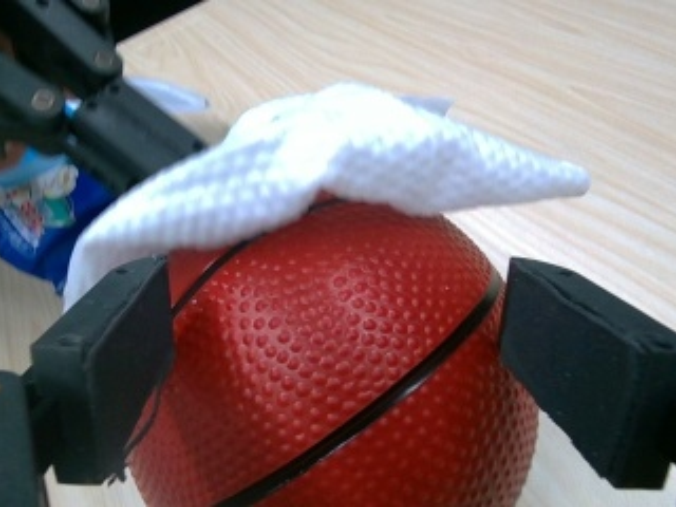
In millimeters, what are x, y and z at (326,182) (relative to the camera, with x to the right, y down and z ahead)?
(-3, -16, 106)

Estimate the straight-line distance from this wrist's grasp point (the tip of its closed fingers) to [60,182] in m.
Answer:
0.17

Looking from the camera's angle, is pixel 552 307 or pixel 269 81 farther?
pixel 269 81

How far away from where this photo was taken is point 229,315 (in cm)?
9.0

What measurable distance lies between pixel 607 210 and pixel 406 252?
0.20 m

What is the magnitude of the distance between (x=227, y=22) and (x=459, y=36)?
0.23 meters

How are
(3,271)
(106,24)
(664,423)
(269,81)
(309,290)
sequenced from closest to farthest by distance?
1. (664,423)
2. (309,290)
3. (106,24)
4. (3,271)
5. (269,81)

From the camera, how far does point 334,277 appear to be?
0.09m

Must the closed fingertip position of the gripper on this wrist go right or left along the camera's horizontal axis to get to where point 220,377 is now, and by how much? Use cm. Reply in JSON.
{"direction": "left", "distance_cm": 2.1}

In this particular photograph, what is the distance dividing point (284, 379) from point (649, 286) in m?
0.20

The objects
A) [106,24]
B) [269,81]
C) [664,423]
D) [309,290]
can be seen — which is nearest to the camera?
[664,423]

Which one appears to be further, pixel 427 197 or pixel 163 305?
pixel 427 197

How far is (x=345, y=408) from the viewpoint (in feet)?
0.27

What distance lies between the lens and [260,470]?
82mm

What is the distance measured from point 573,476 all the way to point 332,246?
14.5cm

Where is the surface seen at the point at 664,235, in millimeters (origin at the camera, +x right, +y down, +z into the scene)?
(156, -9, 235)

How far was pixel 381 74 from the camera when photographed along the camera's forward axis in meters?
0.36

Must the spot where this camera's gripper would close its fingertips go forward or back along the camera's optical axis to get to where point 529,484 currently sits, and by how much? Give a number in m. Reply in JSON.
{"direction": "forward", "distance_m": 0.065}

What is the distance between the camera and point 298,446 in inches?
3.17

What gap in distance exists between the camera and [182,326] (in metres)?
0.09

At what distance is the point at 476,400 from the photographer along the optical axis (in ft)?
0.30

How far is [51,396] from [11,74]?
0.09 metres

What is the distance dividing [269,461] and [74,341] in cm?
4.1

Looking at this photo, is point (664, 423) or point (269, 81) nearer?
point (664, 423)

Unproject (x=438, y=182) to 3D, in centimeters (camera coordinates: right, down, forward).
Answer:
(2.4, -1.7, 11.2)

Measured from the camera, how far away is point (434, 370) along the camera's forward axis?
88mm

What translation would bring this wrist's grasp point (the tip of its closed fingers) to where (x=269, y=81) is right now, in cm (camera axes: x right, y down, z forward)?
(-5.5, -14.9, 26.3)
